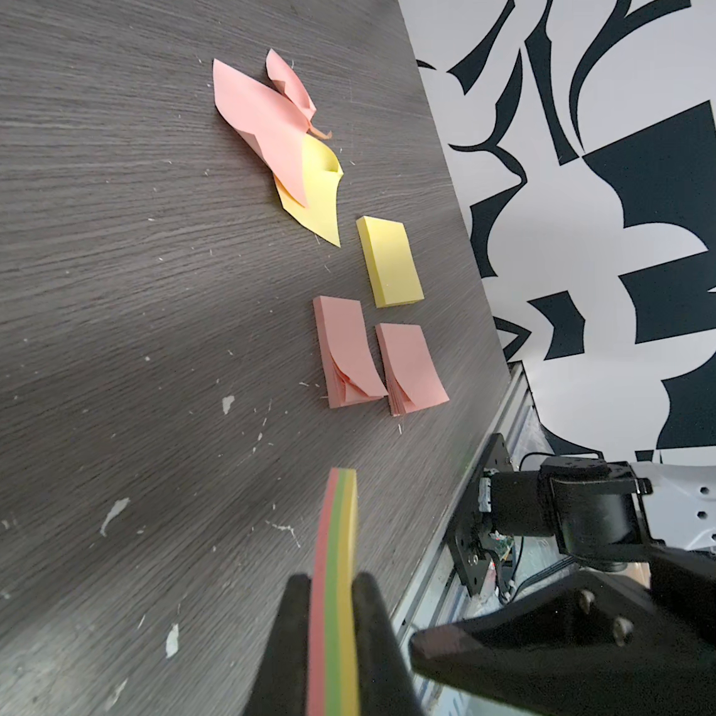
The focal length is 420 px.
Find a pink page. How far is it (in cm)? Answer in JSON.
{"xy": [352, 378], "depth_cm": 30.3}
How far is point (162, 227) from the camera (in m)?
0.219
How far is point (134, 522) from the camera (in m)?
0.180
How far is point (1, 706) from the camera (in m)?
0.137
